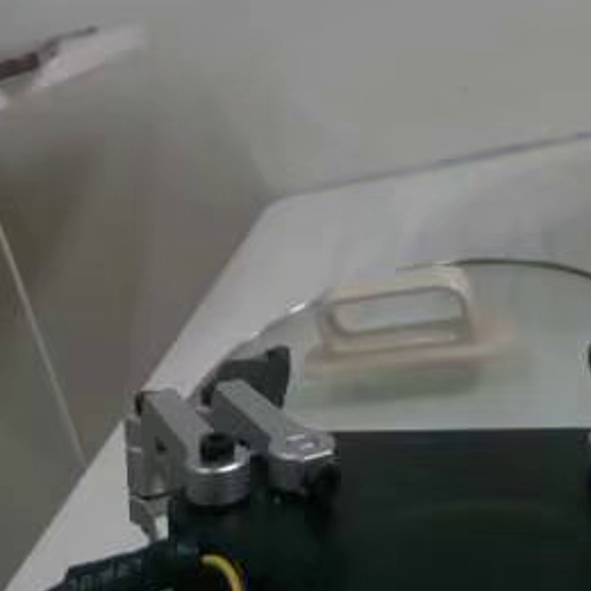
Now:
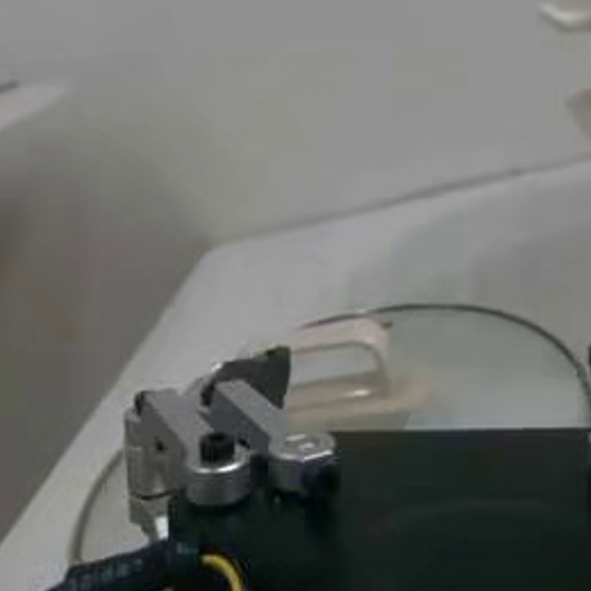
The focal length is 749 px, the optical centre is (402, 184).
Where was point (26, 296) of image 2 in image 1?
[92, 241]
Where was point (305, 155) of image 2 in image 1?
[371, 111]
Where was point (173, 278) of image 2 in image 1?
[235, 229]
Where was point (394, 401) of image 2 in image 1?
[474, 347]
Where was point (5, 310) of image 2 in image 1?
[72, 254]
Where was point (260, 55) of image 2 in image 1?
[330, 9]
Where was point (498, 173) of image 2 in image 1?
[564, 136]
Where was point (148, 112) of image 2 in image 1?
[217, 63]
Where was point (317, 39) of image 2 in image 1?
out of view
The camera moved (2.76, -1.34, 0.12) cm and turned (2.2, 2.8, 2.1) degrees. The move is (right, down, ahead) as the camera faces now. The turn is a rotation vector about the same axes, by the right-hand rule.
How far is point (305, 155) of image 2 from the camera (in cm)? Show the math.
In image 1: (371, 111)
Lens distortion: small
Without the rotation = (371, 111) rotated by (-2.2, -2.8, -2.1) degrees = (332, 142)
Disparity in x = 332 − 305 = 27 px
Pixels from centre = 332 − 402 = -70 px
Depth = (focal length × move right − pixels from centre × move ahead) / disparity = (749 × 2.76 − (-70) × 0.12) / 27 = (2067.24 − (-8.4)) / 27 = 2075.64 / 27 = 76.9 cm
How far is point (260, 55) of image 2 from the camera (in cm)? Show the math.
In image 1: (330, 9)
Lens distortion: small
Without the rotation = (330, 9) rotated by (-2.2, -2.8, -2.1) degrees = (288, 42)
Disparity in x = 288 − 260 = 28 px
Pixels from centre = 288 − 402 = -114 px
Depth = (focal length × move right − pixels from centre × move ahead) / disparity = (749 × 2.76 − (-114) × 0.12) / 28 = (2067.24 − (-13.68)) / 28 = 2080.92 / 28 = 74.3 cm
